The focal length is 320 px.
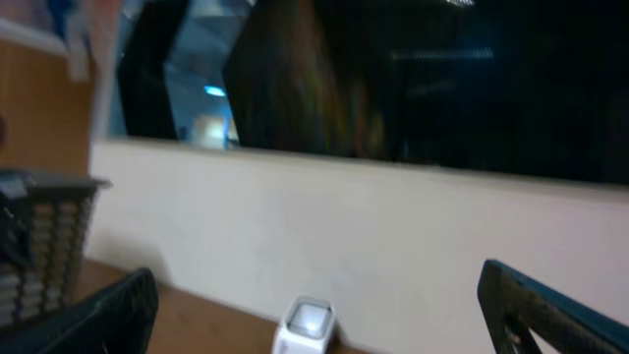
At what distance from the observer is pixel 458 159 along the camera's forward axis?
2.134ft

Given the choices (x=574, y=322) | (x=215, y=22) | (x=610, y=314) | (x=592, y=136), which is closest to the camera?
(x=574, y=322)

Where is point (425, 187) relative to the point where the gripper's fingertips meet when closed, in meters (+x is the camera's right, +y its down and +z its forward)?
(0.214, -0.013, 0.506)

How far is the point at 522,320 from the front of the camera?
0.253ft

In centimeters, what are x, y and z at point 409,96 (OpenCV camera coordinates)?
(21.3, -17.2, 69.5)

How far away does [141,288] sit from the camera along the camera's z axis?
0.286 feet

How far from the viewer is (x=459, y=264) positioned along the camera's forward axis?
0.58 m

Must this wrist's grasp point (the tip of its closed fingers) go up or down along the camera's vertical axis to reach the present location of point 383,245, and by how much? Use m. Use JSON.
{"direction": "down", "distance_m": 0.103}

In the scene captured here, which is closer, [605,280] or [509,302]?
[509,302]

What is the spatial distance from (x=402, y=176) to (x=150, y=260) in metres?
0.71

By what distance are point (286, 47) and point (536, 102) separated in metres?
0.57

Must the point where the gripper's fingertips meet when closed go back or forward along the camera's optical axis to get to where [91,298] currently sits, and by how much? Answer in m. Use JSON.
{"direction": "back", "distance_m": 0.022}

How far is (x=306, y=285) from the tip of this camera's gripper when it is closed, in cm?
63.2

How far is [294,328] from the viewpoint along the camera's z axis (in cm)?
57.0

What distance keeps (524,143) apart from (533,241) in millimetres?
190

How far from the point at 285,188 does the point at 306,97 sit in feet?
0.79

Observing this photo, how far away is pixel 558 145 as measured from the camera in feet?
1.92

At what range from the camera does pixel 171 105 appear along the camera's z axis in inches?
38.44

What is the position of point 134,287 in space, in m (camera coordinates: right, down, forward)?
(-0.047, 0.030, 0.084)

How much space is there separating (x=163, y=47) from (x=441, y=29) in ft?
2.67

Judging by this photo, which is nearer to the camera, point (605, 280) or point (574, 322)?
point (574, 322)

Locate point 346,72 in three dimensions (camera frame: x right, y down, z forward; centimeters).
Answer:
(8.2, -24.5, 75.5)

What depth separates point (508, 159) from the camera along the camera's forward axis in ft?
2.02

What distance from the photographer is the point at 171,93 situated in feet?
3.21

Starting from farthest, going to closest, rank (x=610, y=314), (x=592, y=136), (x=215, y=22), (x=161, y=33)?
(x=161, y=33) > (x=215, y=22) > (x=592, y=136) > (x=610, y=314)

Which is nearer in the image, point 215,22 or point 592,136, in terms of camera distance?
point 592,136

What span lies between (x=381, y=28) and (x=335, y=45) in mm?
113
